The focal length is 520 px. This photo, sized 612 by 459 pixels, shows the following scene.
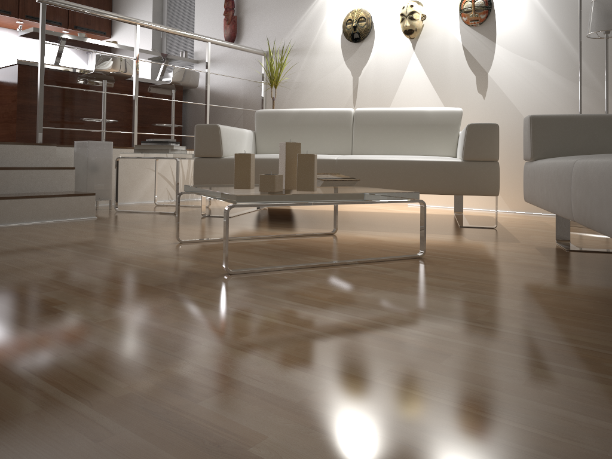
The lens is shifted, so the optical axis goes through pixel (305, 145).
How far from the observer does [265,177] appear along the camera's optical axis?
186cm

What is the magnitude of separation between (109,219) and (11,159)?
2.53ft

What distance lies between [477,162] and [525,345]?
1.86m

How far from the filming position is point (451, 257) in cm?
201

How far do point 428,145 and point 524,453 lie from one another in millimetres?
2884

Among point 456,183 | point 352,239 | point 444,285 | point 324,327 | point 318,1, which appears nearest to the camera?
point 324,327

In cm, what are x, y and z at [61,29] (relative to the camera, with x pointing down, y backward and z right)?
(-152, -686, -320)

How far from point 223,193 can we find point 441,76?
2909mm

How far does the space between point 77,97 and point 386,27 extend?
307 centimetres

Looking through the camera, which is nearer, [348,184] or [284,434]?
[284,434]

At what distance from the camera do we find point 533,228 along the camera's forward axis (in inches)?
116

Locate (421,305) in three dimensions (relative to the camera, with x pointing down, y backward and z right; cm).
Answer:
(40, -132, 29)

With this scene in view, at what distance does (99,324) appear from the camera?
114 cm

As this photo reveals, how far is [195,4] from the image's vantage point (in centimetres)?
620

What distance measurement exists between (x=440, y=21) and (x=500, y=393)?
3785mm

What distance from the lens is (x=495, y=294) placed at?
1.44m

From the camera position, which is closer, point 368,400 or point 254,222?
point 368,400

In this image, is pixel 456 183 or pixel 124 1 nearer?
pixel 456 183

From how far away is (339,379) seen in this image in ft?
2.84

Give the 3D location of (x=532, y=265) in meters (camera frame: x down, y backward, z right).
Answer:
(0.43, -1.86, 0.80)

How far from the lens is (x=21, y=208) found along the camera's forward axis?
2815 millimetres

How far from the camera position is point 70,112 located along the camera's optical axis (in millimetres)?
5111

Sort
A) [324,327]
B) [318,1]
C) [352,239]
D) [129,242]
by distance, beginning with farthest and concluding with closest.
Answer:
[318,1]
[352,239]
[129,242]
[324,327]
